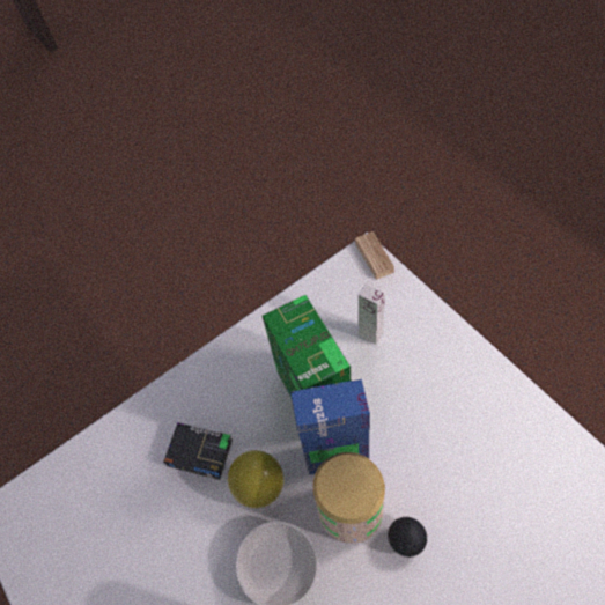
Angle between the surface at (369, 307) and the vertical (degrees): 1
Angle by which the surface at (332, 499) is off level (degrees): 0
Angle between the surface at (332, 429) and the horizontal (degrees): 90
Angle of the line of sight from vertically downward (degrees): 31
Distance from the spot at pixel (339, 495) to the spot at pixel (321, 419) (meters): 0.087
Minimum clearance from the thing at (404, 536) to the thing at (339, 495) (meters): 0.011
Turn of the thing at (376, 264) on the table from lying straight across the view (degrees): 67
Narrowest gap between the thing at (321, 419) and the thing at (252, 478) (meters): 0.029
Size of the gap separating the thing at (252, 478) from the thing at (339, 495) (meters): 0.042
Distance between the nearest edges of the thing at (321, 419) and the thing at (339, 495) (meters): 0.013
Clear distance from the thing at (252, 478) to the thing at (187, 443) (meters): 0.019
